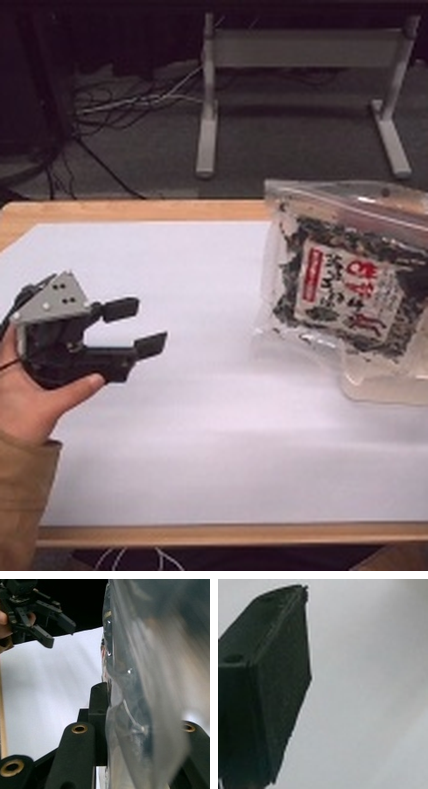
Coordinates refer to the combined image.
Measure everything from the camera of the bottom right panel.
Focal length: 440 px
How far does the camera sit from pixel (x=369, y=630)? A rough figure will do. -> 0.36 m
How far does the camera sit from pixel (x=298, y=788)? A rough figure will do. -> 0.27 m
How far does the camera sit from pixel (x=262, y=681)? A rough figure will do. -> 0.08 m
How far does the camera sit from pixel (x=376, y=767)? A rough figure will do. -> 0.28 m
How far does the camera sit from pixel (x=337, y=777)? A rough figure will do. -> 0.28 m
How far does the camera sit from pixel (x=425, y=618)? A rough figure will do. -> 0.36 m
